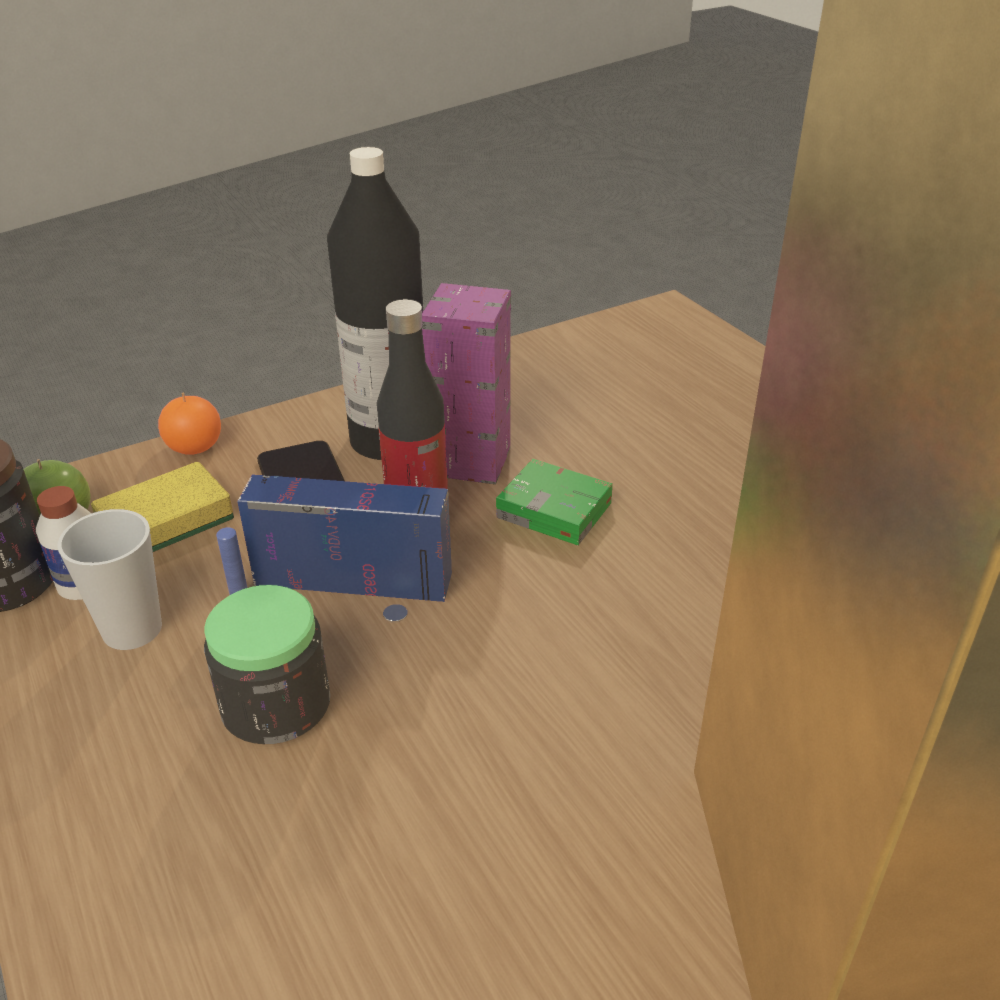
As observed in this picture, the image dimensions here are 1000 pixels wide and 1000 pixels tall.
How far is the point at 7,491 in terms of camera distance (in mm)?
864

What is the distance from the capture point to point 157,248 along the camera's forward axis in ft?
11.804

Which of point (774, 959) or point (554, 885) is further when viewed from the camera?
point (554, 885)

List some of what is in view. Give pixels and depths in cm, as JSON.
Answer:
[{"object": "cylinder", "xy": [231, 560], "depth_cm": 89.4}]

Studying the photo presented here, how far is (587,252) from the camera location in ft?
11.652

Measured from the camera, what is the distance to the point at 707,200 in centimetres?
391.6

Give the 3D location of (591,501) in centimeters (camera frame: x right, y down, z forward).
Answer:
(8.8, 0.1, 99.9)

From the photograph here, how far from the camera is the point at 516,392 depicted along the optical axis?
120.8cm

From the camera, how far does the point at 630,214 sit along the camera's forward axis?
12.511 ft

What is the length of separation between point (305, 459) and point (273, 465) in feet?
0.109

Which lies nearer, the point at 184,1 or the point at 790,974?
the point at 790,974

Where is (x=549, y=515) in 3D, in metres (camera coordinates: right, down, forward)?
(0.047, 0.015, 0.984)

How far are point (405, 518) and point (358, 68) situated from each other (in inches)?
158.25

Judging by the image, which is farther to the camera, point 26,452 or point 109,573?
point 26,452

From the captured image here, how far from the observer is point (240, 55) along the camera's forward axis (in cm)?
402.6

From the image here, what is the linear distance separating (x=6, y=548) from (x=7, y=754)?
0.596ft

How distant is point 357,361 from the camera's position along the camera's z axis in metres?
1.034

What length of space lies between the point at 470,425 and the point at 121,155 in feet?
11.144
